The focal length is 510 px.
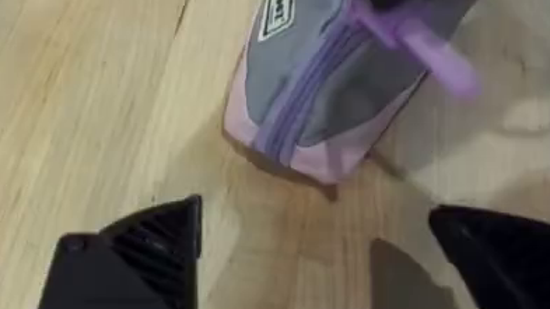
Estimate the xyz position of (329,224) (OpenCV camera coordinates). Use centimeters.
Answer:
(2.7, 3.6, 26.6)

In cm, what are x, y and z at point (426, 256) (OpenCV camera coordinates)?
(7.6, 5.2, 26.9)

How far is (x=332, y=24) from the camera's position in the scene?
0.717 ft

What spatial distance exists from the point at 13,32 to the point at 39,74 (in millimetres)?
34

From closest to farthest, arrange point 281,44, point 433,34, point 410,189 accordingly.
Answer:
point 433,34 < point 281,44 < point 410,189

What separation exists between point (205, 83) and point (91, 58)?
2.61 inches

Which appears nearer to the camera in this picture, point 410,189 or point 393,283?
point 393,283

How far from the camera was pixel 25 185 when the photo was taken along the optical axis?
0.241 meters

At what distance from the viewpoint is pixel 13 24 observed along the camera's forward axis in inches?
11.13

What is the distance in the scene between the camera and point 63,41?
284 mm

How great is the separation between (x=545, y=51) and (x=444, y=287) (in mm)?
179

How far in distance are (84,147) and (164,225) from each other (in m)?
0.110

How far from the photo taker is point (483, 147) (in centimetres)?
30.8

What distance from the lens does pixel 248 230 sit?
25.5 centimetres

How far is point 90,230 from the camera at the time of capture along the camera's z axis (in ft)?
0.780

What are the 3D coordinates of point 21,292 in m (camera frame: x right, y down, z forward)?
(-0.116, 0.063, 0.218)

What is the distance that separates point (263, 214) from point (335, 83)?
7.6 cm

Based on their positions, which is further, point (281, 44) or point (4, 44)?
point (4, 44)

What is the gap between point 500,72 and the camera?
1.106 feet

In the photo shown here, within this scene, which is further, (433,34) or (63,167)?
(63,167)

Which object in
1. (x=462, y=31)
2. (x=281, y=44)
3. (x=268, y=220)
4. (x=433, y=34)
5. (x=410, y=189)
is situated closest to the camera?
(x=433, y=34)

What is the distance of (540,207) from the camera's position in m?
0.297

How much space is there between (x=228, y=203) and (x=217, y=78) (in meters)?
0.077
